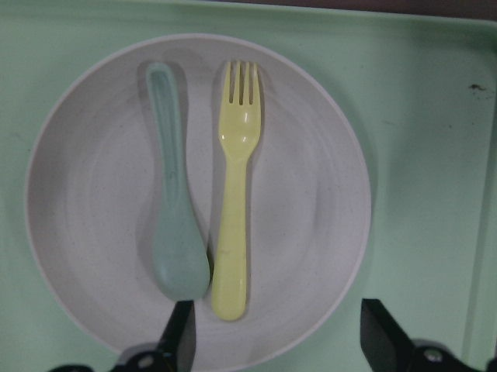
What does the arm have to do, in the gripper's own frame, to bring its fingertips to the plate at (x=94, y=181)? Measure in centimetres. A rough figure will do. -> left: 11 cm, then up: 5 cm, then forward: 7 cm
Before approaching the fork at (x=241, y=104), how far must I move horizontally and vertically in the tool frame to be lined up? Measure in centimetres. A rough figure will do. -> left: 2 cm, then up: 10 cm
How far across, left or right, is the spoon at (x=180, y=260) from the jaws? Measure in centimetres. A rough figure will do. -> left: 6 cm
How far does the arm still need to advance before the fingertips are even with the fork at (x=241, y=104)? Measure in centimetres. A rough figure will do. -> 7 cm
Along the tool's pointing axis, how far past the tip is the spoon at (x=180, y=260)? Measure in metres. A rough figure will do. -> 0.07 m
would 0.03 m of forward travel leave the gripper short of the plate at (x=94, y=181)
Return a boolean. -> true
